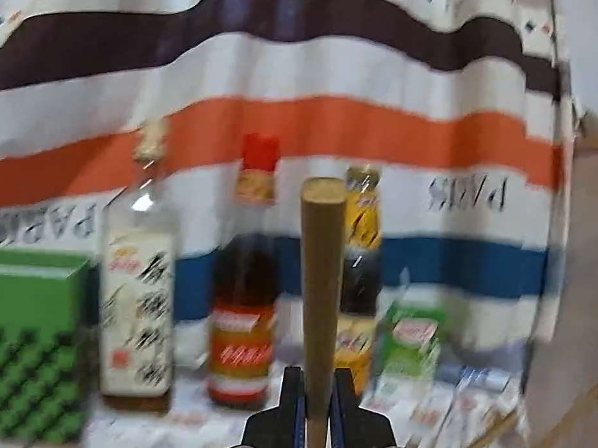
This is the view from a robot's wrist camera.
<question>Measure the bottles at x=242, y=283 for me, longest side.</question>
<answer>Approx. 25.1 cm</answer>
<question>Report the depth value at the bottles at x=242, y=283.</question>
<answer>Approx. 34.6 cm</answer>
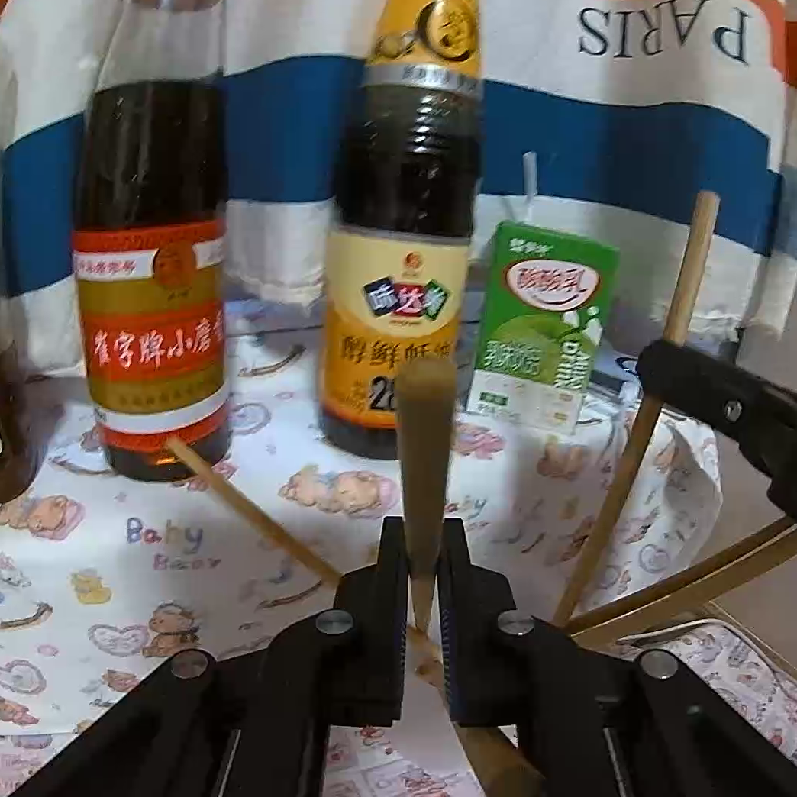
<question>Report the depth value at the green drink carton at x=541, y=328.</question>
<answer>Approx. 23.6 cm</answer>
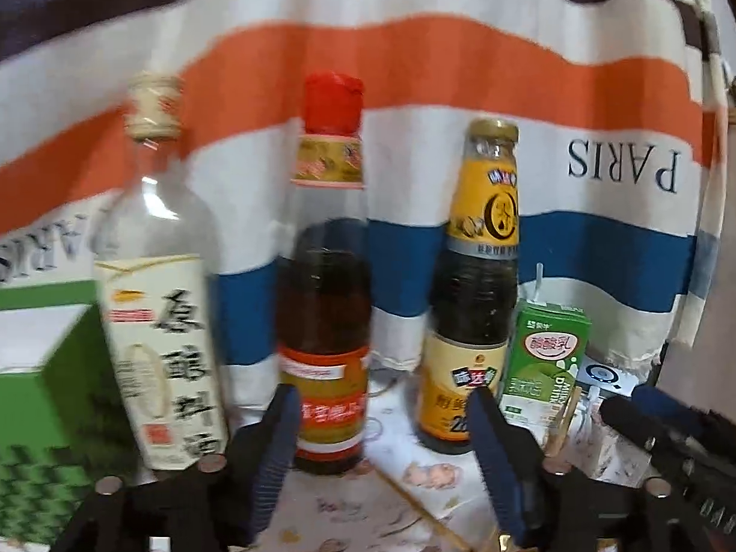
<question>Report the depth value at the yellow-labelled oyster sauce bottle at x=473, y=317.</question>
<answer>Approx. 23.3 cm</answer>
